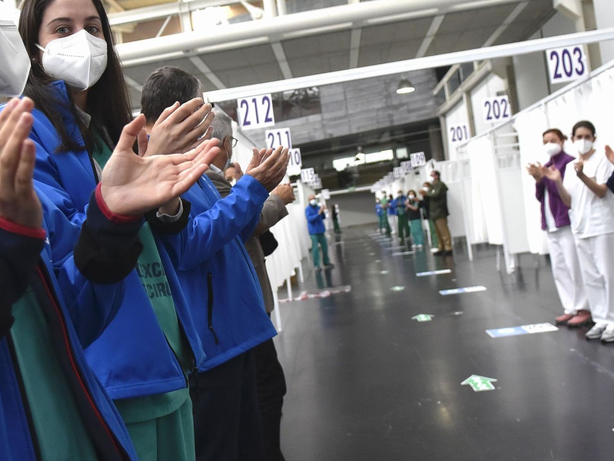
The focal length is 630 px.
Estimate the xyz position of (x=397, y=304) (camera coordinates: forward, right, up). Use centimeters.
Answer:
(871, 123, -101)

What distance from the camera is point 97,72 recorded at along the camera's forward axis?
1.50m

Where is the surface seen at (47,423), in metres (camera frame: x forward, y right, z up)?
(0.89, -0.37, -0.28)

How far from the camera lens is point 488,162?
11854 mm

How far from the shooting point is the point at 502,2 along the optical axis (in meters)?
11.5

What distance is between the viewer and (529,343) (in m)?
5.69

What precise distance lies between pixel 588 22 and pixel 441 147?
20.6 meters

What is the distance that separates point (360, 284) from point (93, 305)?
1054 cm

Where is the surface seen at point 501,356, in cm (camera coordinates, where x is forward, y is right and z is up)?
(533, 162, -105)

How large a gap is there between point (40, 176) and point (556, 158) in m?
5.93

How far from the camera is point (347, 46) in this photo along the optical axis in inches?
549

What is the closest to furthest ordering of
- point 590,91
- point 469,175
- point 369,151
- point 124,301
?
point 124,301 → point 590,91 → point 469,175 → point 369,151

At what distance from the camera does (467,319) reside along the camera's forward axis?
7.09m

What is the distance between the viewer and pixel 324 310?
9.08 metres

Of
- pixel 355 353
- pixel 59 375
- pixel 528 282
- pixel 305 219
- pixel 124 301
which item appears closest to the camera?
pixel 59 375

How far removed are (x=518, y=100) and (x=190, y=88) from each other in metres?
16.0

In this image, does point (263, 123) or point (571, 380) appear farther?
point (263, 123)

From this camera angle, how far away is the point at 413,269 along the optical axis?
510 inches

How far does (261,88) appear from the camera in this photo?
5112 millimetres

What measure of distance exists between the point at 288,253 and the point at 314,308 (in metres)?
2.07

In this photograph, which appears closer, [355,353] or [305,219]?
[355,353]

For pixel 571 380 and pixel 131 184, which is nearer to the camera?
pixel 131 184

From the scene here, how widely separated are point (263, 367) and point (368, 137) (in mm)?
32625
